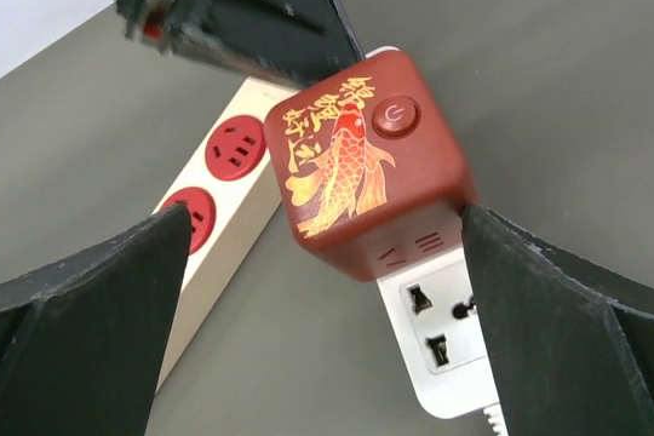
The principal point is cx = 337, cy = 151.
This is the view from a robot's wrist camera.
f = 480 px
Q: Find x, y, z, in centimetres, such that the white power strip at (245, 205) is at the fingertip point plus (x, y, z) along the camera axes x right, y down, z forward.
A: -4.2, 0.6, 8.5
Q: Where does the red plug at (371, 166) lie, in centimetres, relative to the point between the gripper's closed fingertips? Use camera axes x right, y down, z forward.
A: 1.3, -1.6, -1.1
